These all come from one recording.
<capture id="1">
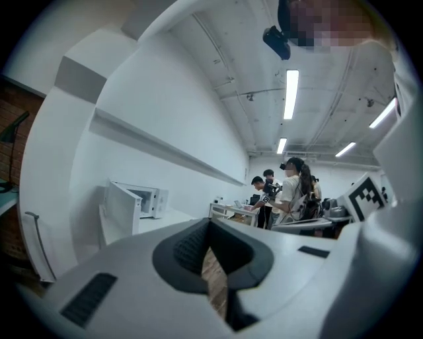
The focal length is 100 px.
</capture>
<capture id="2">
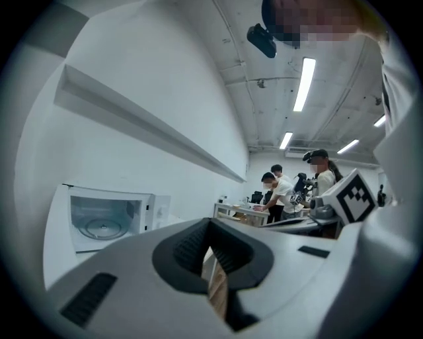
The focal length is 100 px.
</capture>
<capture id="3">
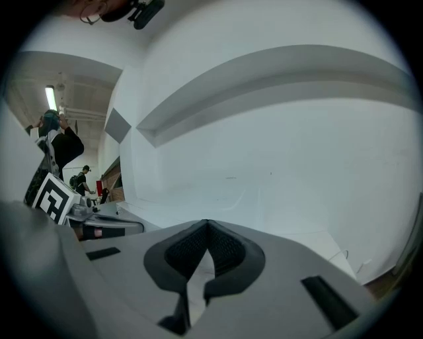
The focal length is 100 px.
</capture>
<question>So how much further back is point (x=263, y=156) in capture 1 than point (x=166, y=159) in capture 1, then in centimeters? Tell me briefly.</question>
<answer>330.8 cm.</answer>
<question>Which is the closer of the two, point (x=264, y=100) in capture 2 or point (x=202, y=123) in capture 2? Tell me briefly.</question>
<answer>Point (x=202, y=123) in capture 2.</answer>
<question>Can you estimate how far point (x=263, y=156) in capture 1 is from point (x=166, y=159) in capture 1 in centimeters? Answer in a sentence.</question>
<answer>They're about 454.9 cm apart.</answer>
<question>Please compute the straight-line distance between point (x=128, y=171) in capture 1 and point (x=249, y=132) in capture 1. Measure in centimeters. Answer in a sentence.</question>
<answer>I'd say 327.3 cm.</answer>
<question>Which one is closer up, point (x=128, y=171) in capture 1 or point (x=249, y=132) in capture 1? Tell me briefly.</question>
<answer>Point (x=128, y=171) in capture 1, by the look of it.</answer>
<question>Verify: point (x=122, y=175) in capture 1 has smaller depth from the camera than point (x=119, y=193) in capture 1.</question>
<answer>nope</answer>
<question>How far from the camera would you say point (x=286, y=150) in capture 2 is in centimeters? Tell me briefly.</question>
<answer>Estimated at 362.8 cm.</answer>
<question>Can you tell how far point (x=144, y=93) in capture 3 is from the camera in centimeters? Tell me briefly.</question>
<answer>Roughly 52.7 cm.</answer>
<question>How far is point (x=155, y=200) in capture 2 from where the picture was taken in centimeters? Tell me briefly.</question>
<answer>About 40.0 cm.</answer>
